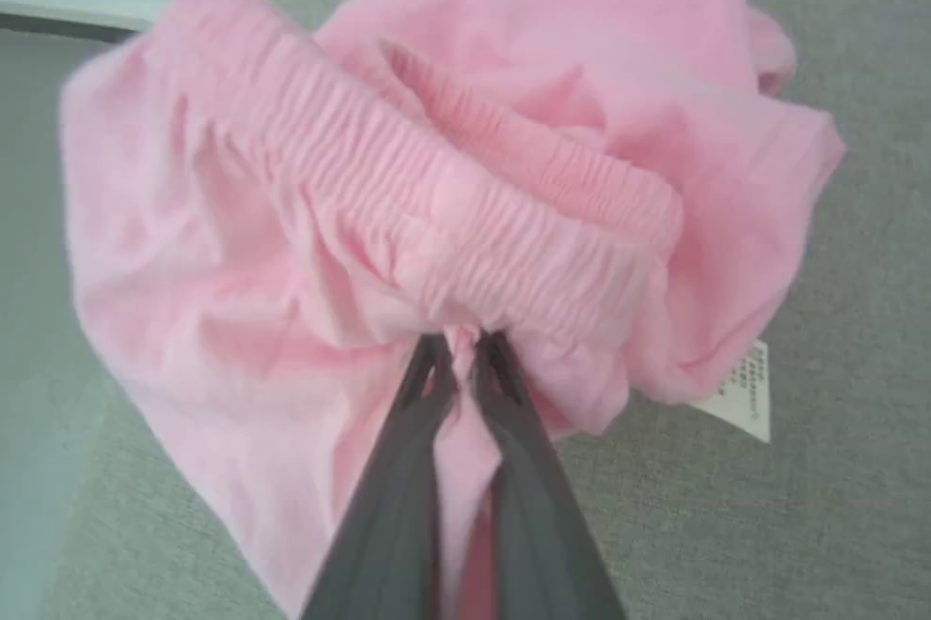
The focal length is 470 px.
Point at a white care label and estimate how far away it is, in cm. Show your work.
Position in the image: (741, 394)
Edges: (729, 423), (768, 346)
Apparent size = sqrt((768 - 729)^2 + (423 - 346)^2) = 86 px
Real size ≈ 3.3 cm
Distance = focal length * real size / apparent size = 470 * 3.3 / 86 = 18.0 cm
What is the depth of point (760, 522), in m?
0.154
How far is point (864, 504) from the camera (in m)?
0.152
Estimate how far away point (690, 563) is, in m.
0.152
